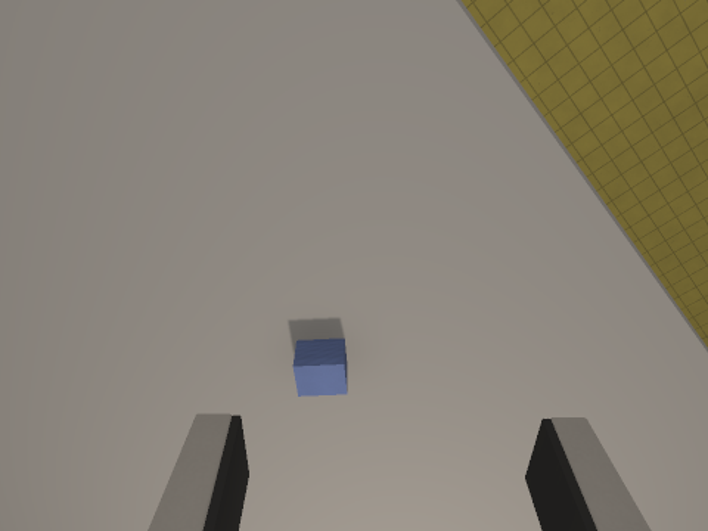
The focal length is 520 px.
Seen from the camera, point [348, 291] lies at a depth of 36.9 cm.
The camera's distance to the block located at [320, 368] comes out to 37.2 cm.
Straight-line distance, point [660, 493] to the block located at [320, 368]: 37.3 cm.
